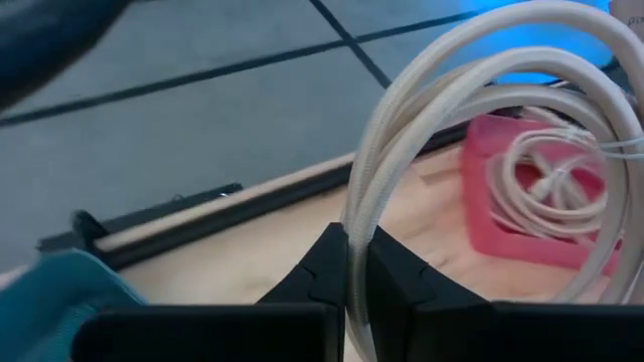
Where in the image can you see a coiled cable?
(495,100)

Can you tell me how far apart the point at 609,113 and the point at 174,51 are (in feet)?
7.424

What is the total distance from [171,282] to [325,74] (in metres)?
1.788

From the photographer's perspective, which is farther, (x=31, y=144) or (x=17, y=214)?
(x=31, y=144)

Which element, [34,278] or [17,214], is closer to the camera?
[34,278]

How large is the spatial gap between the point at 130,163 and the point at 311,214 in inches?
54.85

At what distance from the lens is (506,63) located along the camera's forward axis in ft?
0.322

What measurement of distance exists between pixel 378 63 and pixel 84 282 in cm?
204.5

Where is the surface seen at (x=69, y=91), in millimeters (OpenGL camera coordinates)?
(-1359, 500, -1723)

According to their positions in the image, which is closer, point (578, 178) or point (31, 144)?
point (578, 178)

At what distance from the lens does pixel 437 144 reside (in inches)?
19.12

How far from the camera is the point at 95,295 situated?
30.4 centimetres

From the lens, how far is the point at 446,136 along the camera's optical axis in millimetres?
492

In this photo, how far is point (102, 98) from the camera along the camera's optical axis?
1710 mm

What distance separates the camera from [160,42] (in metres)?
2.018

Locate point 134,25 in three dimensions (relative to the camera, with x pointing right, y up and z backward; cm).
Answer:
(-123.6, 103.6, -210.2)

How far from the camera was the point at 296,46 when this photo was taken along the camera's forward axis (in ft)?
6.886

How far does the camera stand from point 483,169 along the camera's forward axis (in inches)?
15.60
